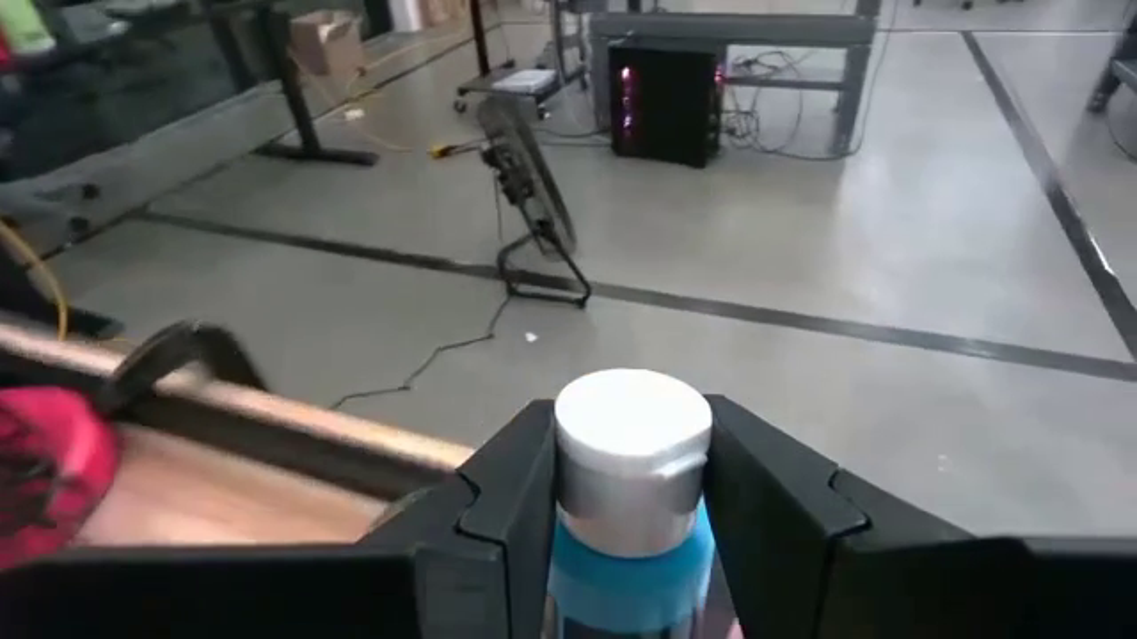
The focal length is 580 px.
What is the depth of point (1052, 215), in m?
2.062
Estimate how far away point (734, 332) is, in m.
1.651
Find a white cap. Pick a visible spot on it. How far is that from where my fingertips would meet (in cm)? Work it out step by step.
Where the fingertips would meet: at (636, 418), depth ≈ 10.9 cm
White cap: at (633, 416), depth ≈ 9.7 cm
Forward = object depth − fingertip depth = 9.7 − 10.9 = -1.2 cm
Right of the fingertips ≈ -0.2 cm
Down from the fingertips ≈ -0.2 cm
Distance = √(forward² + right² + down²) = √((-1.2)² + (-0.2)² + (-0.2)²) = 1.2 cm
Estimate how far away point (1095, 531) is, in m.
1.123
